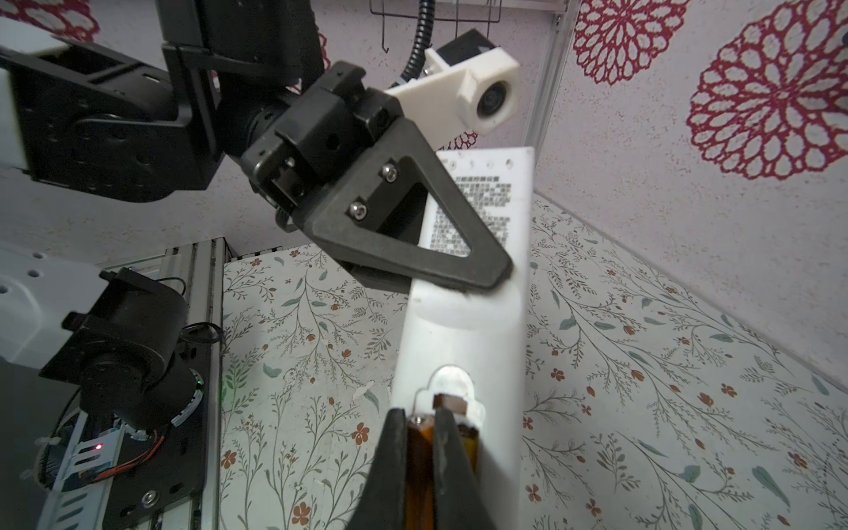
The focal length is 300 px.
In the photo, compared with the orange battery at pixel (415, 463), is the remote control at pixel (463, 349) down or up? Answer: Up
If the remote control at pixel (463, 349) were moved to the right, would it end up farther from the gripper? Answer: Yes
